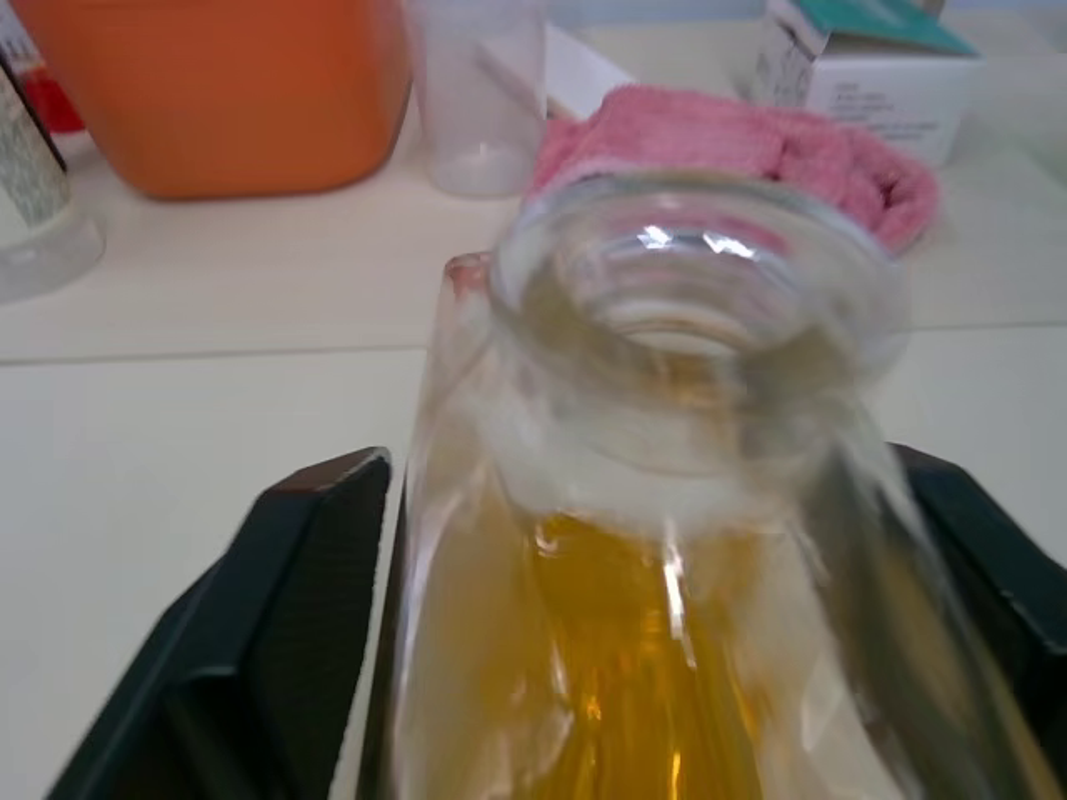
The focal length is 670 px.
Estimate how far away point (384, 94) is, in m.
0.345
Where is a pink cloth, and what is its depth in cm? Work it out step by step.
Location: (646, 125)
Edges: (546, 134), (937, 193)
Size in pixels = √((937 - 546)² + (193 - 134)²) = 395 px
Actual size ≈ 18.0 cm
Depth = focal length · actual size / size in pixels = 670 · 18.0 / 395 = 30.5 cm
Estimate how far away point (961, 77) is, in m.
0.309
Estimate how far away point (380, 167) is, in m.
0.384
